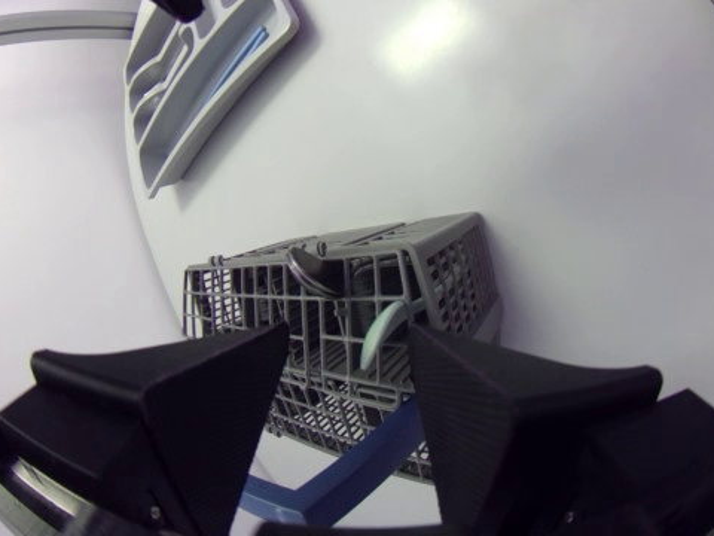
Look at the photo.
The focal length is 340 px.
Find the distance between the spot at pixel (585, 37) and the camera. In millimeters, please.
144
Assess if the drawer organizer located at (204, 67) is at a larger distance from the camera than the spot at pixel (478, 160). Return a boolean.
True
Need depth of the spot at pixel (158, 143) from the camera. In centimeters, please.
43.9
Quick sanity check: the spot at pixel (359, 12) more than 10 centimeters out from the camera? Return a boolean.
True
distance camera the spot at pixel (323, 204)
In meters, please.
0.313
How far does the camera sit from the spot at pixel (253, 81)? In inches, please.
12.5
